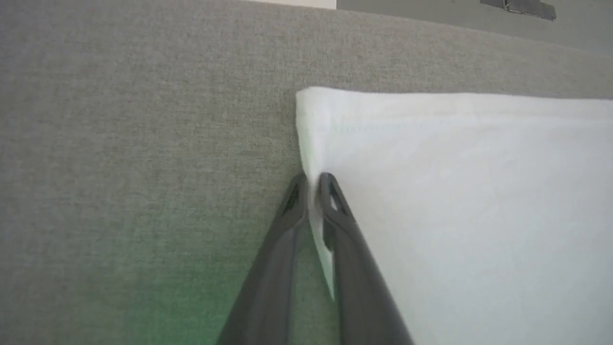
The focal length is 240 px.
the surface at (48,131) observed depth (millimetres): 83
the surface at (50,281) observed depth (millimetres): 74
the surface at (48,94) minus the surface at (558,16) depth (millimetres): -462
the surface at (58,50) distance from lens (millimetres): 91
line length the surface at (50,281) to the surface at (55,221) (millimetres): 20
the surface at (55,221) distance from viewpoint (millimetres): 77
